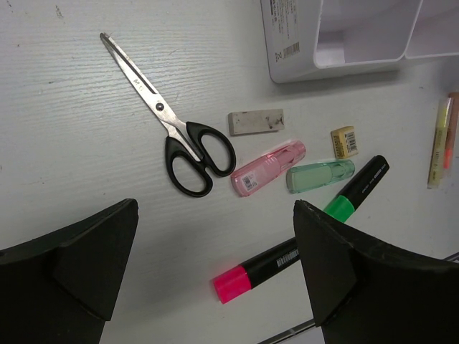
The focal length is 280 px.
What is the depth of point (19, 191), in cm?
21.6
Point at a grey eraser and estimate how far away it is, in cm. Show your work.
Pixel: (262, 121)
Opposite edges: (255, 110), (257, 131)
Span in the image = sqrt((257 - 255)^2 + (131 - 110)^2) = 21 px
Actual span ≈ 2.0 cm
Distance from the camera = focal length * actual span / span in the image = 280 * 2.0 / 21 = 26.7 cm
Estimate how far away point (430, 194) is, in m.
0.381
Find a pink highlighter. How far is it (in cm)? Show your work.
Pixel: (255, 175)
Opposite edges: (263, 155), (275, 177)
Span in the image = sqrt((275 - 263)^2 + (177 - 155)^2) = 25 px
Actual span ≈ 2.5 cm
Distance from the camera = focal length * actual span / span in the image = 280 * 2.5 / 25 = 28.0 cm
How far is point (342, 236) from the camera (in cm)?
9.3
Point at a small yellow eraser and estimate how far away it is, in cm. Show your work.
Pixel: (343, 136)
Opposite edges: (341, 128), (347, 157)
Span in the image = sqrt((347 - 341)^2 + (157 - 128)^2) = 30 px
Actual span ≈ 3.3 cm
Distance from the camera = focal length * actual span / span in the image = 280 * 3.3 / 30 = 30.8 cm
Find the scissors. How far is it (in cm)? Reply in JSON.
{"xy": [193, 152], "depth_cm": 25.6}
